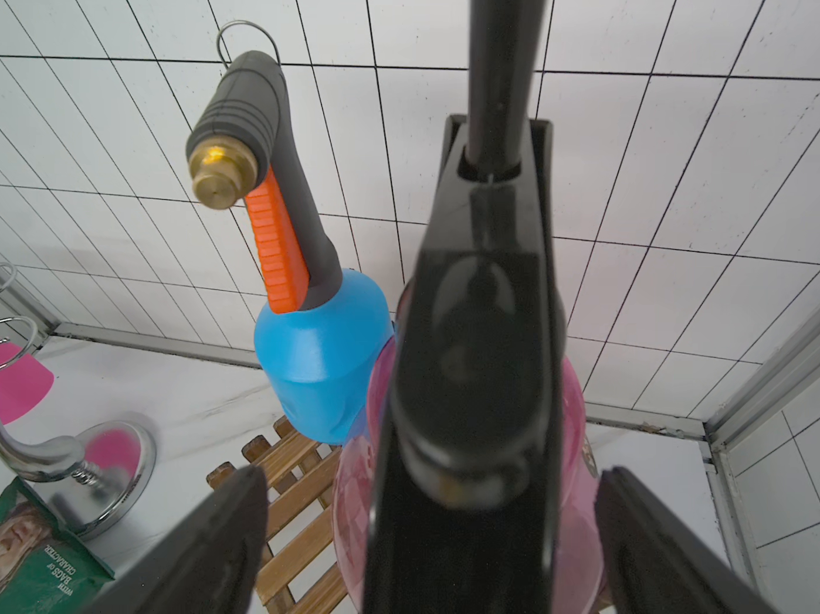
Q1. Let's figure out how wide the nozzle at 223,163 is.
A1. about 2 cm

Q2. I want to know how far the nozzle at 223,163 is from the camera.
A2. about 13 cm

